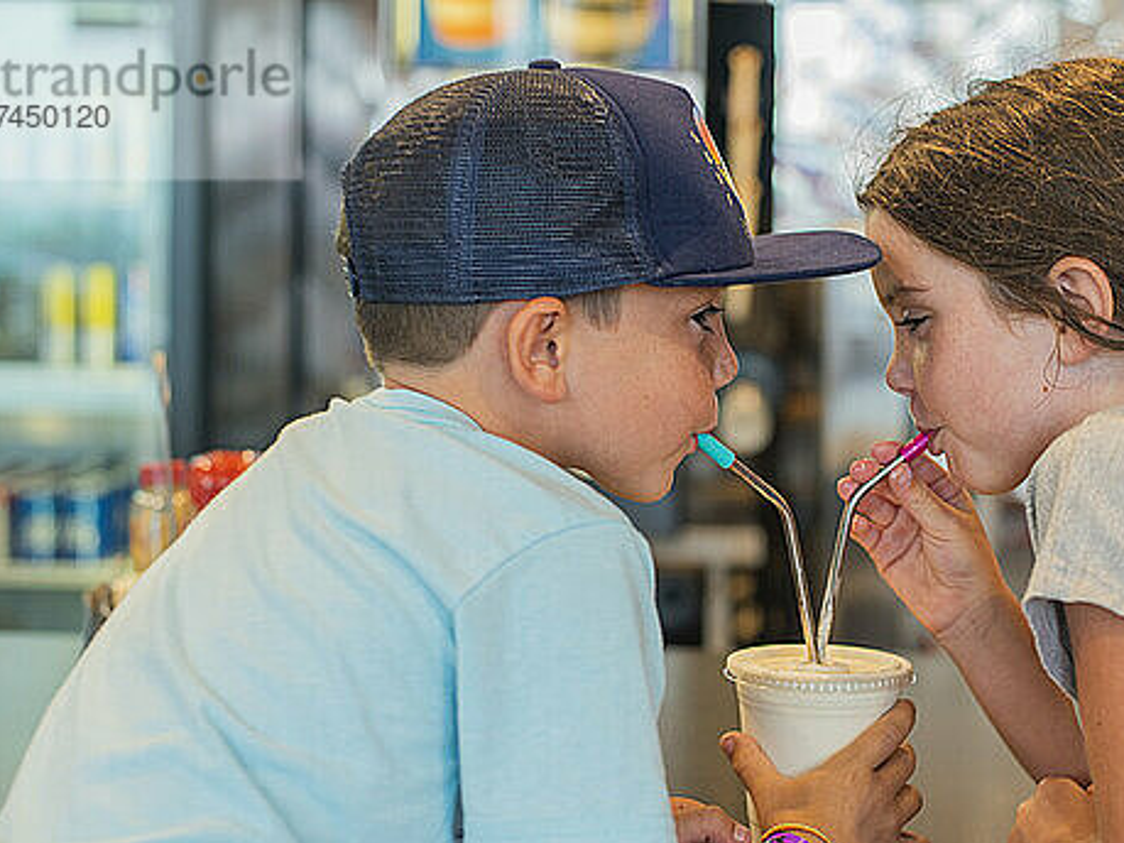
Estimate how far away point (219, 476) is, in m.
1.430
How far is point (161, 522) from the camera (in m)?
1.466
